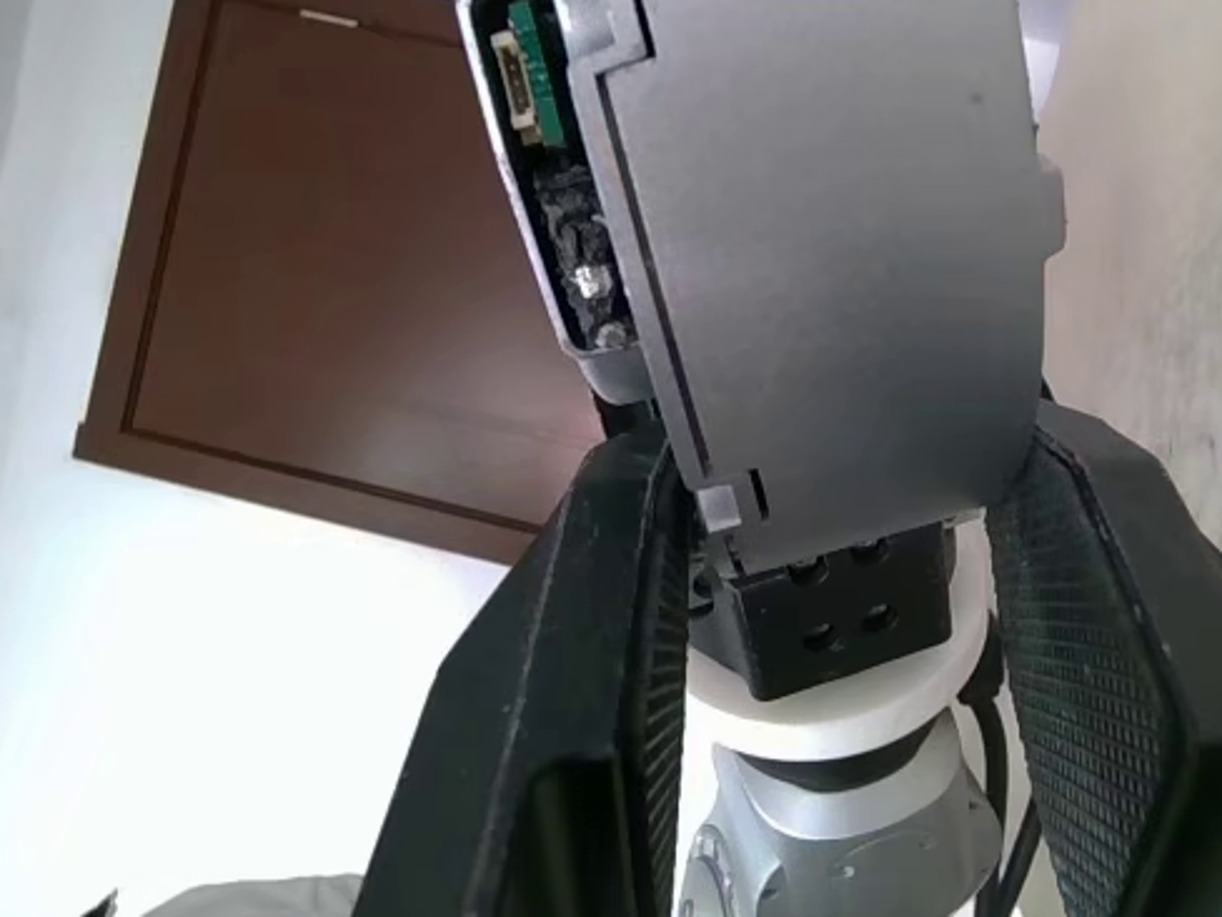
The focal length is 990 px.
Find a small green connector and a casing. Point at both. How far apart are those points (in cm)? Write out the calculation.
Small green connector: pixel (522, 58), depth ≈ 9.0 cm
Casing: pixel (810, 124), depth ≈ 7.1 cm
Difference in the image plane ≈ 2.7 cm
Depth difference = 9.0 − 7.1 = 1.9 cm
Straight-line distance = √(difference in the image plane² + depth difference²) = √(2.7² + 1.9²) = 3.3 cm
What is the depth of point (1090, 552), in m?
0.070
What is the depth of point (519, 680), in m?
0.063
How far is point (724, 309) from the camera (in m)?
0.074
